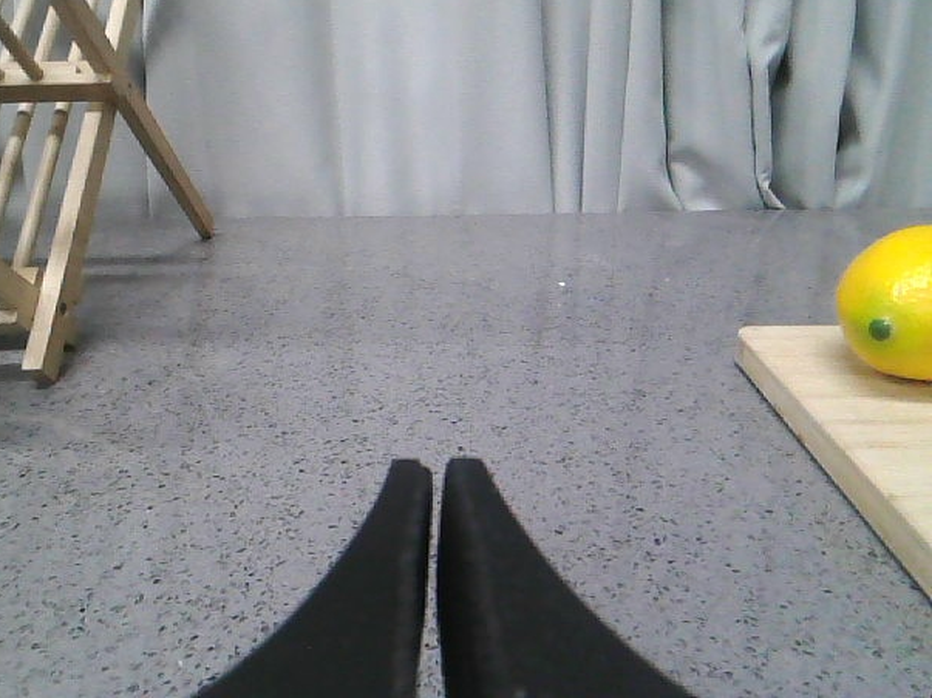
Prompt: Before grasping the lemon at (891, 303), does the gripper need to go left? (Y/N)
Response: N

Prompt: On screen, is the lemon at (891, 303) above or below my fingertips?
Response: The lemon at (891, 303) appears above the fingertips in the frame.

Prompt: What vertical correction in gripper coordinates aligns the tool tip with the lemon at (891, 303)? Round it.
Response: For the arm to point straight at the lemon at (891, 303), its up/down shift in the gripper's own frame is 0.04 meters down.

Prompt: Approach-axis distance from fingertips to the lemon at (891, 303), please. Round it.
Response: For the fingertips to be even with the lemon at (891, 303), the arm must advance 0.18 meters.

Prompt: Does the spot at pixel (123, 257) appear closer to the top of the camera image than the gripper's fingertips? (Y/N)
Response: Y.

